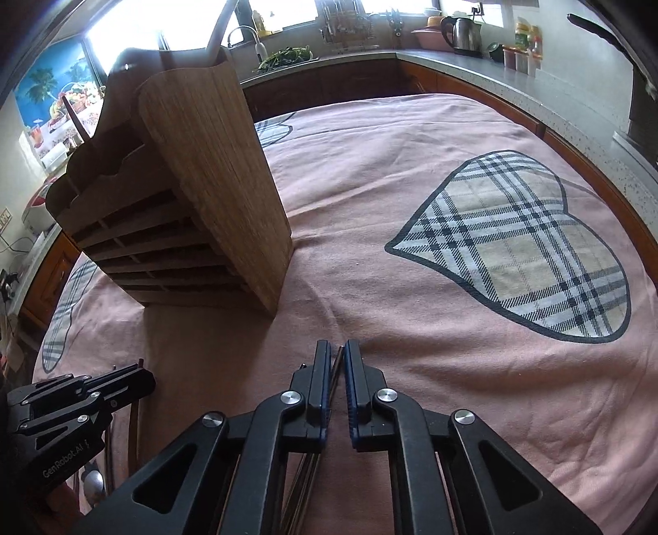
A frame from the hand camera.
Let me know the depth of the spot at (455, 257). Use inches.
5.6 inches

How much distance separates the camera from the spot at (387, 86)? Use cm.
87.6 centimeters

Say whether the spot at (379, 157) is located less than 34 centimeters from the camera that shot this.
yes

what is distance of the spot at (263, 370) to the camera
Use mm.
127 millimeters

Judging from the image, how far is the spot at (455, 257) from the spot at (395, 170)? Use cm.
11.2 centimeters

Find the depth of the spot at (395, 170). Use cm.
21.1 centimeters

